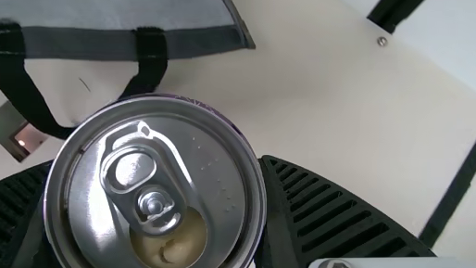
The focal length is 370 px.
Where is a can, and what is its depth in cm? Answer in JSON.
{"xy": [156, 194], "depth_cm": 8.6}
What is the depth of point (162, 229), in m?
0.09
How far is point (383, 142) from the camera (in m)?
0.43
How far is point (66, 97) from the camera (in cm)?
42.9
